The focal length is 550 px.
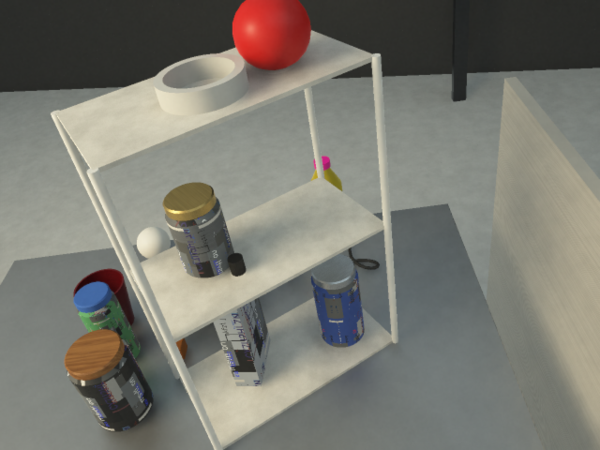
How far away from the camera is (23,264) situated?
119.2cm

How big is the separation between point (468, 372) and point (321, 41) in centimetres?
51.7

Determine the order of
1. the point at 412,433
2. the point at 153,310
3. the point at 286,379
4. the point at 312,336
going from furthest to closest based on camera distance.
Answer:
the point at 312,336
the point at 286,379
the point at 412,433
the point at 153,310

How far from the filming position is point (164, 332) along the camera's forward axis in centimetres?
61.3

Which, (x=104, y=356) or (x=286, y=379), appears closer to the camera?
(x=104, y=356)

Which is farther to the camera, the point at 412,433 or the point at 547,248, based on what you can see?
the point at 547,248

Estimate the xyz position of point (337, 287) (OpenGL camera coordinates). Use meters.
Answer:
(0.055, -0.090, -0.796)

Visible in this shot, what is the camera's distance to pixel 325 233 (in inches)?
29.16

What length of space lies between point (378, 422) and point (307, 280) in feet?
1.038

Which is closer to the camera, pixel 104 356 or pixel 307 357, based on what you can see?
pixel 104 356

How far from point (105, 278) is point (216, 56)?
0.551 m

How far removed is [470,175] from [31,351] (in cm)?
193.1

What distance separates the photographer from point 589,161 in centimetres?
236.2

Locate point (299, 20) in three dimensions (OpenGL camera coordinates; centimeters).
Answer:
(0.0, 20.8, -55.9)

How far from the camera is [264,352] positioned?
34.43 inches

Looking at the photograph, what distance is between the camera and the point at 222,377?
0.871 meters

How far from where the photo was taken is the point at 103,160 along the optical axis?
0.498 m

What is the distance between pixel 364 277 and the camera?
1006 mm

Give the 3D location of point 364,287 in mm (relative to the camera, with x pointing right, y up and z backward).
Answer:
(115, -111, -986)

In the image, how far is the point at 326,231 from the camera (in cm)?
74.5

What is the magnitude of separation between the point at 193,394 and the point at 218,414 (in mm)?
152

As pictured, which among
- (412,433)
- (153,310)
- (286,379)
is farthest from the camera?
(286,379)

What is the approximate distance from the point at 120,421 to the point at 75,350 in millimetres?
126
